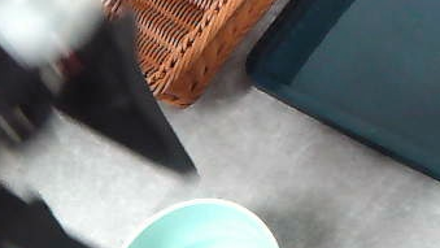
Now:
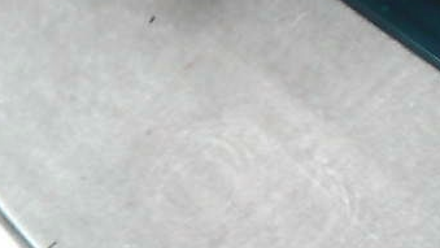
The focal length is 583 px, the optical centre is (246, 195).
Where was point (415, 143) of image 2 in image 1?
[416, 242]
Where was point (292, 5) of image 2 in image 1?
[296, 140]
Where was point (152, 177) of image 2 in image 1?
out of view
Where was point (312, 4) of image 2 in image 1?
[312, 136]
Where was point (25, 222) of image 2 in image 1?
out of view
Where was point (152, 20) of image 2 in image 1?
hidden
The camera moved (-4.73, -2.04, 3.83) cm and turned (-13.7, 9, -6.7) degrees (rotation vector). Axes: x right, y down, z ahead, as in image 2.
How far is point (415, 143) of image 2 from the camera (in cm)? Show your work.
Same point in image 1: (416, 242)
Lens distortion: small
Without the rotation = (416, 242) rotated by (13.7, -9, 6.7) degrees = (322, 116)
Disparity in x = 322 - 415 = -93 px
Pixels from centre = 322 - 246 = 76 px
Depth = (focal length · move right - pixels from centre · move ahead) / disparity = (583 · (-4.73) - 76 · 3.83) / (-93) = (-2757.59 - 291.08) / (-93) = -3048.67 / (-93) = 32.8 cm
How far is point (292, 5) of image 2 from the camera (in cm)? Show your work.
Same point in image 1: (296, 140)
Lens distortion: small
Without the rotation = (296, 140) rotated by (13.7, -9, 6.7) degrees = (219, -5)
Disparity in x = 219 - 292 = -73 px
Pixels from centre = 219 - 246 = -27 px
Depth = (focal length · move right - pixels from centre · move ahead) / disparity = (583 · (-4.73) - (-27) · 3.83) / (-73) = (-2757.59 - (-103.41)) / (-73) = -2654.18 / (-73) = 36.4 cm
